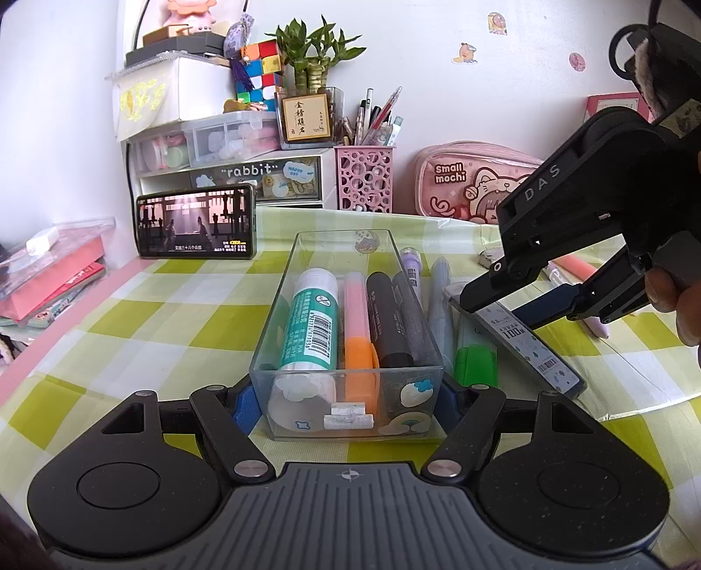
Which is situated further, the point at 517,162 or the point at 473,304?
the point at 517,162

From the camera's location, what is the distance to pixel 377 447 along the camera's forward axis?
5.14 inches

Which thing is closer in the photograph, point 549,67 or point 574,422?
point 574,422

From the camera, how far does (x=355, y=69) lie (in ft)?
1.214

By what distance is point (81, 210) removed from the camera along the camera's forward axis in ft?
1.543

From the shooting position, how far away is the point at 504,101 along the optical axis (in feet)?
1.210

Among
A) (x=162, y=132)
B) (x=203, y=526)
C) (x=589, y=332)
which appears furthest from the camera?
(x=162, y=132)

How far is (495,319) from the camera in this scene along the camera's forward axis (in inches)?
7.04

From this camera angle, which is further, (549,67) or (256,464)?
(549,67)

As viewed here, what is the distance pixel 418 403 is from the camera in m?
0.117

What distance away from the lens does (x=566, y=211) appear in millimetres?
104

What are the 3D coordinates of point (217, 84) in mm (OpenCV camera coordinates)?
(-152, -243, 297)

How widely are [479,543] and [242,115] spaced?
338 mm

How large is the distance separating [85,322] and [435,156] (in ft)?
1.306

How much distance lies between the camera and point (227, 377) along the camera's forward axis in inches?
6.77

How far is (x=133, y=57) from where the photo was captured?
0.228m

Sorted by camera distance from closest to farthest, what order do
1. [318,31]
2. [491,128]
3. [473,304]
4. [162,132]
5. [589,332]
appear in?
[473,304]
[589,332]
[162,132]
[318,31]
[491,128]

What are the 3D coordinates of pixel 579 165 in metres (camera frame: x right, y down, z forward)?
(0.077, -0.044, 0.084)

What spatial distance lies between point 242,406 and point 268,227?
0.250 metres

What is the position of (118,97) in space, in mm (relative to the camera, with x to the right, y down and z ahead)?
(-243, -208, 233)

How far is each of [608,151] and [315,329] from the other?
14.4 cm

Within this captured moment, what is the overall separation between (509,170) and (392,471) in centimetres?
38.0

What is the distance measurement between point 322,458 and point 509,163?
36.7 centimetres
